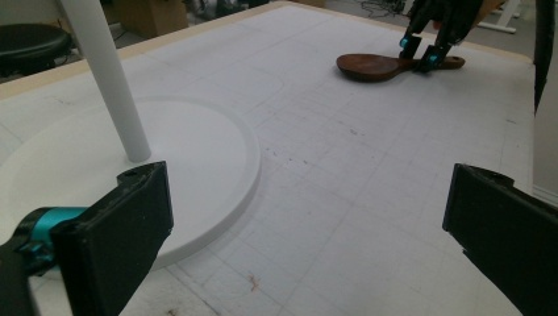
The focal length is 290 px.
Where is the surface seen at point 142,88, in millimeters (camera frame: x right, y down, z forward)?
(-166, -84, 350)

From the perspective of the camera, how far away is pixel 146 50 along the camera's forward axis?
444mm

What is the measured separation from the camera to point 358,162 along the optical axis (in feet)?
0.87

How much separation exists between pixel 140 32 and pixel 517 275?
262.1 cm

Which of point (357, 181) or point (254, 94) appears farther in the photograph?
point (254, 94)

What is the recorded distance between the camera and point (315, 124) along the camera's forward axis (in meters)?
0.31

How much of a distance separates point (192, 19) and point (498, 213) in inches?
106.80

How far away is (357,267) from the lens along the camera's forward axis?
0.18m

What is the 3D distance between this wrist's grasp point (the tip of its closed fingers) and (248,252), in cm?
9.9

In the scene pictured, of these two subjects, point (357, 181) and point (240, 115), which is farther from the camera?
point (240, 115)

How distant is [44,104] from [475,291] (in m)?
0.43

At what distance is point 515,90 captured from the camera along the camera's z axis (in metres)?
0.41

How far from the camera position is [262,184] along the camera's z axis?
237 mm

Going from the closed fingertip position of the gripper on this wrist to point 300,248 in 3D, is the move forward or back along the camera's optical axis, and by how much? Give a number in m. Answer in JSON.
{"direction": "forward", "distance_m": 0.081}

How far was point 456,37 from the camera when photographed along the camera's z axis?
1.284ft

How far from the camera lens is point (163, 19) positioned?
6.819ft

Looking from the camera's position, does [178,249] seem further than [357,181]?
No

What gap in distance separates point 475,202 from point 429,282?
0.12m

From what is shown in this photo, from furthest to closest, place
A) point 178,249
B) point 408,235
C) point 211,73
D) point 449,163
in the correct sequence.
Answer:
point 211,73 > point 449,163 > point 408,235 > point 178,249

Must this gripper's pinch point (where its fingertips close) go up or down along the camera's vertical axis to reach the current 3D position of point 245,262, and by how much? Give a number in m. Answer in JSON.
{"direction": "down", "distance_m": 0.061}

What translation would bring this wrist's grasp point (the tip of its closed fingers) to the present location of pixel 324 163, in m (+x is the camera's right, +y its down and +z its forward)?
(0.032, 0.000, 0.149)

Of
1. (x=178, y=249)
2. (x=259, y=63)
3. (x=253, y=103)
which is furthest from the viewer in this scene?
(x=259, y=63)

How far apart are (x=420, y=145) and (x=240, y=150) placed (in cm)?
18.5

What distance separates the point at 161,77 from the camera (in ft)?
1.23

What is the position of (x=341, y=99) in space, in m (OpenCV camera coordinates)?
(0.080, -0.073, 0.359)

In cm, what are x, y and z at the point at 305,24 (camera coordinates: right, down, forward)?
(6.0, -28.1, 60.1)

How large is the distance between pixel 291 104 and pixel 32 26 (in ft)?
4.08
